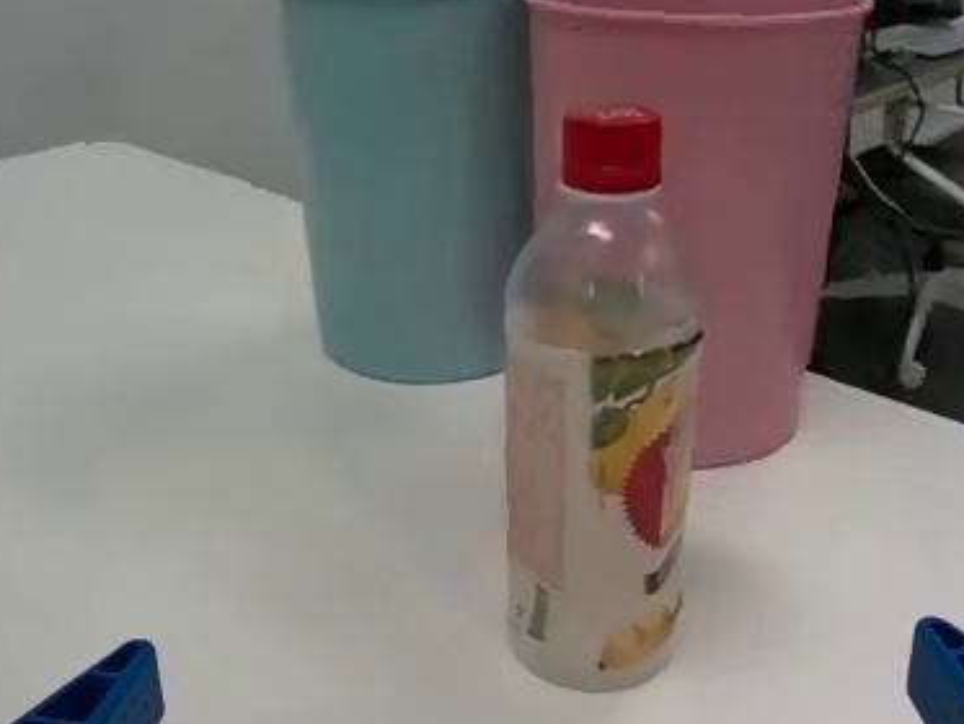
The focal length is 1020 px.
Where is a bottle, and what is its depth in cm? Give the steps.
Position in the image: (598, 404)
Edge pixels: (505, 400), (696, 400)
Size in pixels = 696 - 505 = 191 px
Actual size ≈ 6.5 cm
Depth = focal length * actual size / size in pixels = 1020 * 6.5 / 191 = 34.7 cm
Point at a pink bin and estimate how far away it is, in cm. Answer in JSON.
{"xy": [709, 197], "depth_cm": 44.5}
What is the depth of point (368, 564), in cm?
44.5
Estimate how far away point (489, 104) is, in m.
0.530
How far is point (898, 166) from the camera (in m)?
2.321
